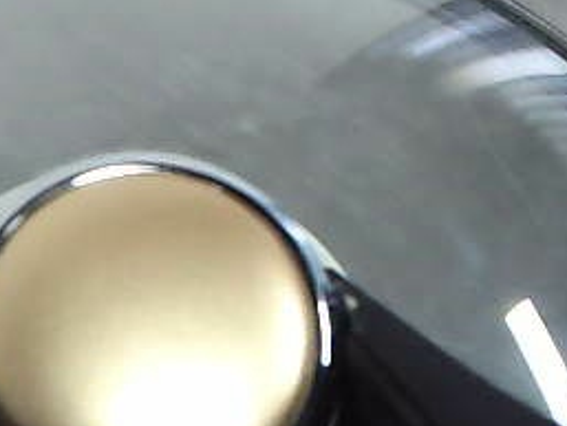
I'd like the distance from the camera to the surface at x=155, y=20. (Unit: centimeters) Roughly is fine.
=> Around 82 cm.
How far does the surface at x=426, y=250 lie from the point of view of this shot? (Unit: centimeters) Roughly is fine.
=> Around 63 cm.
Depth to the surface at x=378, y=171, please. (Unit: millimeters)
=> Around 665 mm.
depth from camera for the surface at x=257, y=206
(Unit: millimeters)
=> Around 113 mm.
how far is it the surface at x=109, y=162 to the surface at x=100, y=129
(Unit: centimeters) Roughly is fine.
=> Around 62 cm.
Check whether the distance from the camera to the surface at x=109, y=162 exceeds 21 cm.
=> No.
